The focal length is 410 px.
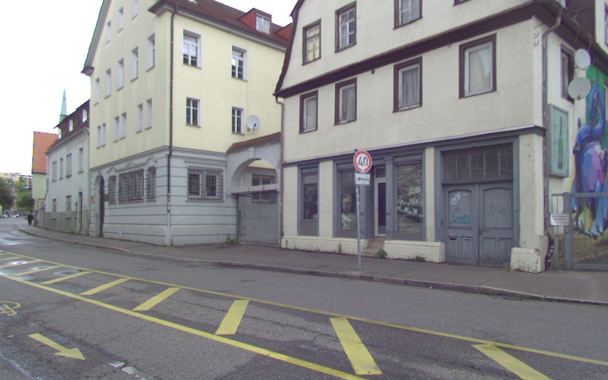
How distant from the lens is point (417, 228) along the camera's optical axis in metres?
13.1

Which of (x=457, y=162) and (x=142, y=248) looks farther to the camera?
(x=142, y=248)

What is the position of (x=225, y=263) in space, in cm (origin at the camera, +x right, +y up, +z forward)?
(-255, -232, 1326)

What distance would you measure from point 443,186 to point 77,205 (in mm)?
26955

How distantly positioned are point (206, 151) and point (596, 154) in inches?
629

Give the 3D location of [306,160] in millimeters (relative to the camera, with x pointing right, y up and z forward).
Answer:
(93, 1183, 16739)

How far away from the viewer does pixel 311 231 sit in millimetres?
16299

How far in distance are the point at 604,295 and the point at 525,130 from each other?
4524mm

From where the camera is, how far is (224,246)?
777 inches

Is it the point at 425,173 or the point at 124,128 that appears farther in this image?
the point at 124,128

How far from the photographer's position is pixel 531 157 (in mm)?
10584

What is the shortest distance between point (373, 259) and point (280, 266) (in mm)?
3189

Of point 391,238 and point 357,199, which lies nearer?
point 391,238

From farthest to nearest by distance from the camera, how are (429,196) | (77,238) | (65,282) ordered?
(77,238)
(429,196)
(65,282)

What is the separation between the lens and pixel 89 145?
92.1ft

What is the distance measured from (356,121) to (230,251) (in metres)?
7.30

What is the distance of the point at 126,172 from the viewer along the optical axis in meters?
22.4

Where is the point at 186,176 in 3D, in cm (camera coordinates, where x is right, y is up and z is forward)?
(-566, 61, 1966)

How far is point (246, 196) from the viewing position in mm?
21506

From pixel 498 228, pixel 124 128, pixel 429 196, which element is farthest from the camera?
pixel 124 128

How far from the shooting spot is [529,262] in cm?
1031

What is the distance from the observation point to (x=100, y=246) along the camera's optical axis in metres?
19.8

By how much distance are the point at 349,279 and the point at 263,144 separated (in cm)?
978
